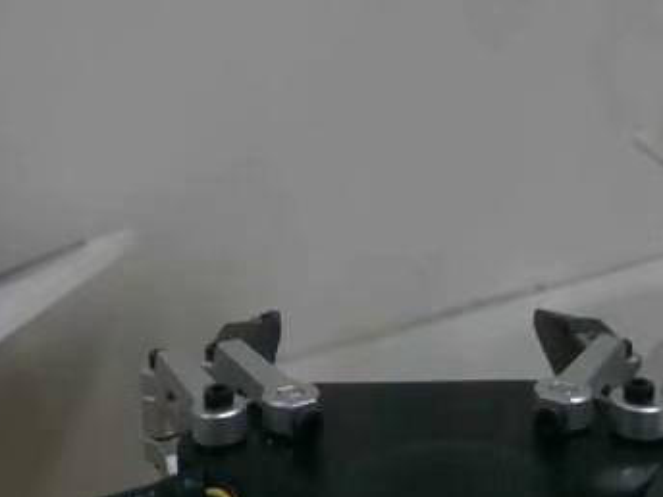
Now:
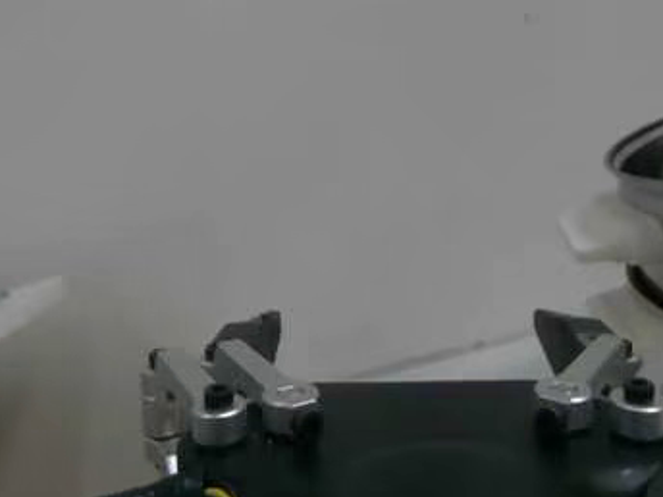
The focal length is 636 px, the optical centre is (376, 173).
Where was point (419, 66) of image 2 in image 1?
[476, 7]
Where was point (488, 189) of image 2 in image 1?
[549, 130]
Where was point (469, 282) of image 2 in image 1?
[530, 225]
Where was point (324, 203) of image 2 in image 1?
[384, 149]
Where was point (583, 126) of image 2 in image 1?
[645, 62]
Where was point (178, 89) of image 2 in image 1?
[236, 41]
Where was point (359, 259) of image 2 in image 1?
[420, 204]
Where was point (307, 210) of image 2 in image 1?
[367, 157]
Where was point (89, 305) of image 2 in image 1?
[157, 257]
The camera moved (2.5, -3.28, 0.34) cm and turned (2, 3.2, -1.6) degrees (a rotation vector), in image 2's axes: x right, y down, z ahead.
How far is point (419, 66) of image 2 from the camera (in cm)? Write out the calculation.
In image 1: (476, 7)
Lens distortion: small
With the camera's turn undone = (476, 7) rotated by (-2, -3.2, 1.6) degrees = (443, 34)
Shift in y = 34 - 66 = -32 px
Pixels from centre = 34 - 173 = -139 px
Depth = (focal length * move down - pixels from centre * move ahead) / shift = (636 * (-3.28) - (-139) * 0.34) / (-32) = (-2086.08 - (-47.26)) / (-32) = -2038.82 / (-32) = 63.7 cm
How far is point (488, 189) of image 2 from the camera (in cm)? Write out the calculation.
In image 1: (549, 130)
Lens distortion: small
With the camera's turn undone = (549, 130) rotated by (-2, -3.2, 1.6) degrees = (512, 157)
Shift in y = 157 - 189 = -32 px
Pixels from centre = 157 - 173 = -16 px
Depth = (focal length * move down - pixels from centre * move ahead) / shift = (636 * (-3.28) - (-16) * 0.34) / (-32) = (-2086.08 - (-5.44)) / (-32) = -2080.64 / (-32) = 65.0 cm
